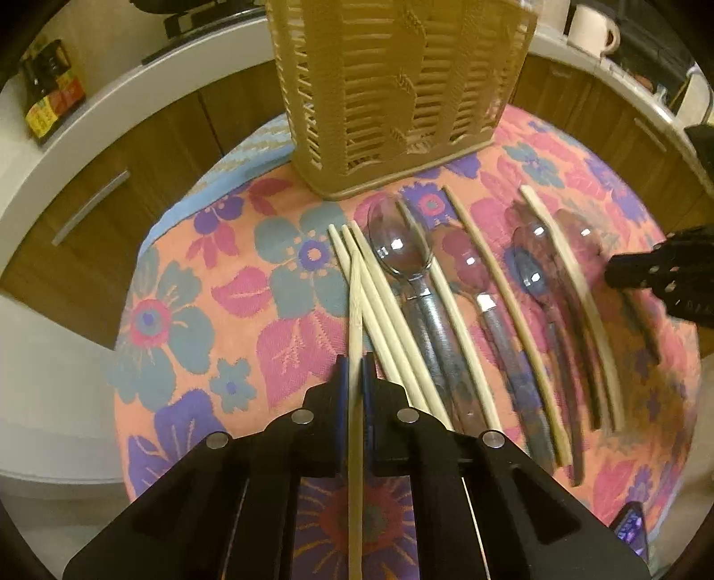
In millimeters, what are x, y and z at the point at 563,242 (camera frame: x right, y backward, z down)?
(159, -164, -42)

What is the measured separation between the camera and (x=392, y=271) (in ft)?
0.495

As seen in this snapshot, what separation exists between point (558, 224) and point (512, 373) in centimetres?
13.4

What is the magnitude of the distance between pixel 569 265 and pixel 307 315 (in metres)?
0.184

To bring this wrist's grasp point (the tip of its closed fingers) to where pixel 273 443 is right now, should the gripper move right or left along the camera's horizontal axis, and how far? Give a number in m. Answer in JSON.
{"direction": "left", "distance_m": 0.023}

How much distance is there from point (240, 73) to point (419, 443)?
33.4cm

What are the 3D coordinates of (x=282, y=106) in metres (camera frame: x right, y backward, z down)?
(-0.088, -0.262, -0.226)

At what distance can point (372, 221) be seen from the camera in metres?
0.165

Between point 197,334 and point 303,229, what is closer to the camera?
point 197,334

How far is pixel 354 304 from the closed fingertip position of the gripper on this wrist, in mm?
32

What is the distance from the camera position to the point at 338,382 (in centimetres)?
10.0

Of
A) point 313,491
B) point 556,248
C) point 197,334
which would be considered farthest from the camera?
point 556,248

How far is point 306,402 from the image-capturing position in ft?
0.289

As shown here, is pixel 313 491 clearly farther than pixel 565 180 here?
No

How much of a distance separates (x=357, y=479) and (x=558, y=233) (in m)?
0.214

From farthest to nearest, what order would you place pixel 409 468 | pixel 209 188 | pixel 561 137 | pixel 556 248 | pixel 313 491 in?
pixel 561 137, pixel 209 188, pixel 556 248, pixel 313 491, pixel 409 468

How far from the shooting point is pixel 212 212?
17.3 cm

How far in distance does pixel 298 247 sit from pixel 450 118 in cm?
13.7

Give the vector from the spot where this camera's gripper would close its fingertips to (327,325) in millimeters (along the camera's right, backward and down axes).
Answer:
(-15, -10, -20)

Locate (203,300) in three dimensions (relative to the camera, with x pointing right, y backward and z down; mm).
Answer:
(-91, -146, 3)

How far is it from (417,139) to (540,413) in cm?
18.6

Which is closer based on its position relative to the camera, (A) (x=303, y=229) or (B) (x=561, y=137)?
(A) (x=303, y=229)

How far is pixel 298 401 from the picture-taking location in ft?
0.409

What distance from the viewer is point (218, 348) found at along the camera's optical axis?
5.30 inches

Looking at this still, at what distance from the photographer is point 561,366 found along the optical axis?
0.417 feet

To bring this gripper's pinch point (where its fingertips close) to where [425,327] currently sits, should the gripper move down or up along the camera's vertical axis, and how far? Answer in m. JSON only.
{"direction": "up", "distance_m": 0.019}

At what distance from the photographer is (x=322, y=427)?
76 millimetres
